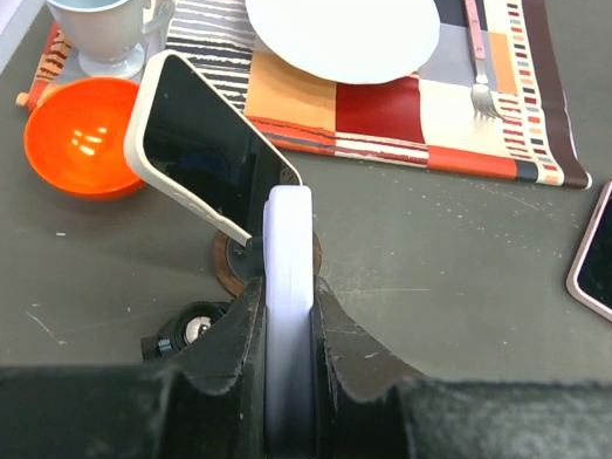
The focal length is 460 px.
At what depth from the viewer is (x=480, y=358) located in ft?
1.277

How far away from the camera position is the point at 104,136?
1.282 feet

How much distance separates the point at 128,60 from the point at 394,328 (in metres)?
0.360

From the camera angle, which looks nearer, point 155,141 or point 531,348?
point 155,141

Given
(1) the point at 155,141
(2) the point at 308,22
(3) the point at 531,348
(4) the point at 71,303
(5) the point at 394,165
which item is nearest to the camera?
(1) the point at 155,141

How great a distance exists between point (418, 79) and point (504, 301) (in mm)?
254

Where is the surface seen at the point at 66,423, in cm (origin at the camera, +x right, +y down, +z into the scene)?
(-1.7, 1.4, 3.1)

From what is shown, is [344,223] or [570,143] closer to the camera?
[344,223]

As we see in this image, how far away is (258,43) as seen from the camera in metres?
0.489

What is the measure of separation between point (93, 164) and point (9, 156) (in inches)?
3.43

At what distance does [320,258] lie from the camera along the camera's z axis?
40.0cm

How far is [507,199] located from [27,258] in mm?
444

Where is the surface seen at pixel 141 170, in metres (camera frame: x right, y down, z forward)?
(-0.078, -0.028, 0.212)

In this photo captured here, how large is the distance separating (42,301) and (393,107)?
0.377 meters

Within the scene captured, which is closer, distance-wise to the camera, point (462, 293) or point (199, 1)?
point (462, 293)

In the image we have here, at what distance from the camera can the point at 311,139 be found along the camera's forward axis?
17.25 inches

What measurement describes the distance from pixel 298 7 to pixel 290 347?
478mm

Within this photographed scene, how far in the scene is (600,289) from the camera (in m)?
0.424

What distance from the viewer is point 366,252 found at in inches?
16.32

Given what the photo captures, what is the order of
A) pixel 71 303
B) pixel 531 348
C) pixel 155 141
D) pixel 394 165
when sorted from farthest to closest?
pixel 394 165 > pixel 531 348 > pixel 71 303 > pixel 155 141

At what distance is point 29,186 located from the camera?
1.275 feet

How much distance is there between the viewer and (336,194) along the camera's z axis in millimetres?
434

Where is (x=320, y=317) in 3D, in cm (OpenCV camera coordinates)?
(0.3, 2.0, 10.5)
